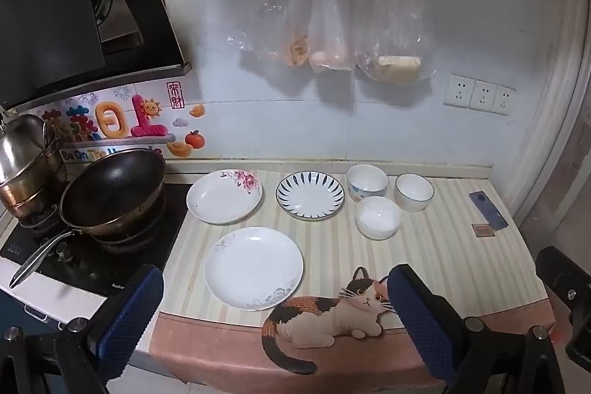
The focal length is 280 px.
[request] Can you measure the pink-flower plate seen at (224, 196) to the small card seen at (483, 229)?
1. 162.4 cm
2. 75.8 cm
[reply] 2.
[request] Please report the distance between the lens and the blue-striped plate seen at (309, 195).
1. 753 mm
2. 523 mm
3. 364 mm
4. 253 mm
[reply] 1.
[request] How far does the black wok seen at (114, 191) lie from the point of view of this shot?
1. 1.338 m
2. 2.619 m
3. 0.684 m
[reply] 3.
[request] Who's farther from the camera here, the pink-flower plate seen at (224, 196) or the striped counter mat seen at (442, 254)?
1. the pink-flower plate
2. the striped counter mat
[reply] 1.
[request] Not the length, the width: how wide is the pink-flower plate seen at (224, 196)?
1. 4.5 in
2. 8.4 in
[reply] 2.
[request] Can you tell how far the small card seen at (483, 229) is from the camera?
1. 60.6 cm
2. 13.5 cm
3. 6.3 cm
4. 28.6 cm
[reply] 1.
